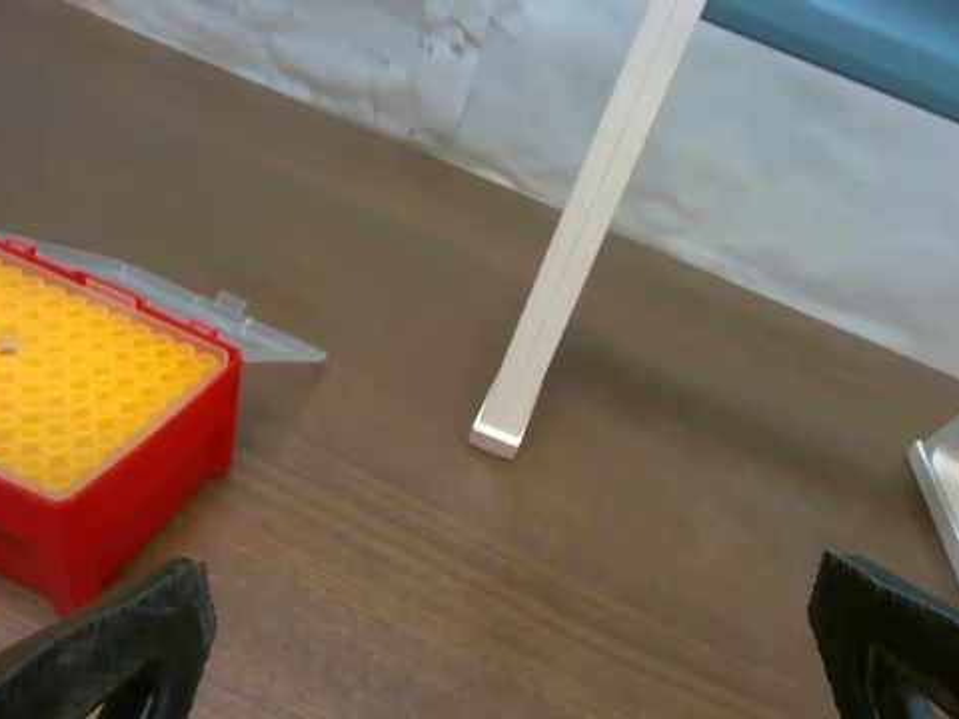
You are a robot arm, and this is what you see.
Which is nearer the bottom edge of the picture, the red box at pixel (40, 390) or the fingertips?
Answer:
The fingertips.
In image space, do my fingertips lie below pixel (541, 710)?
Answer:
No.
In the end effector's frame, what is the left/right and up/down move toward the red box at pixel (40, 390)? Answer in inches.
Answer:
Left 6.0 inches / down 1.3 inches.
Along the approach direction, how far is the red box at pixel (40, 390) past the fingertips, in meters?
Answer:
Roughly 0.102 meters.
